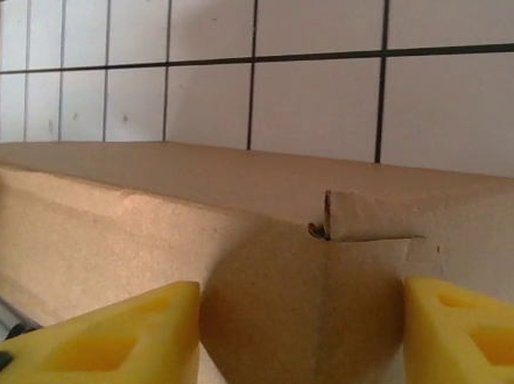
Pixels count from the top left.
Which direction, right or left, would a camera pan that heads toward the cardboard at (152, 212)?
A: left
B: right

A: left

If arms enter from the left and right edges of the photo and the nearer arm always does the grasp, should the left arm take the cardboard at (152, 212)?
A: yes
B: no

A: yes

